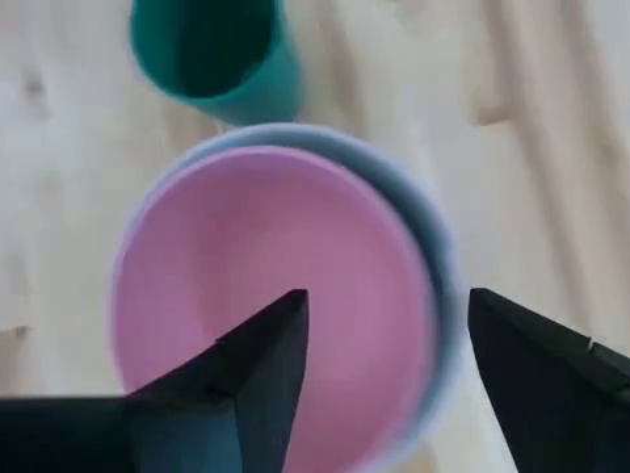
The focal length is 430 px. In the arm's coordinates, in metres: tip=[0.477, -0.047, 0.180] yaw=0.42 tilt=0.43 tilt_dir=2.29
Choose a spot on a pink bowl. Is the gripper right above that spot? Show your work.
Pink bowl: at (263, 289)
Spot straight below the gripper: (400, 287)
Gap right in the image ≈ -0.081 m
Gap up in the image ≈ -0.005 m
Image right, in the arm's axes = (cos(yaw), sin(yaw)) = (cos(0.42), sin(0.42)) = (0.913, 0.408)
Image up, in the arm's axes = (-sin(yaw), cos(yaw)) = (-0.408, 0.913)
Move = gap right × image right + gap up × image up = -0.081 × (0.913, 0.408) + (-0.005) × (-0.408, 0.913) = (-0.072, -0.038) m
Goal = tip + move = (0.477, -0.047) + (-0.072, -0.038) = (0.405, -0.085) m
Length of the move = √((-0.072)² + (-0.038)²) = 0.081 m
Lined up (within 0.02 m)? 0.081 ≥ 0.02, so no
